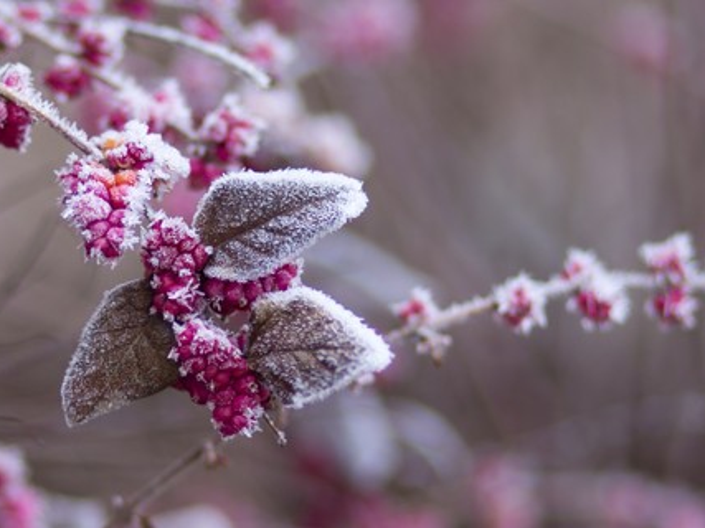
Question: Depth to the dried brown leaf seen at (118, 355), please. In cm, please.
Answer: 25.3

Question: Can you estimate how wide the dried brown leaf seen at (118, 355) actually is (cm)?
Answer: 1.5

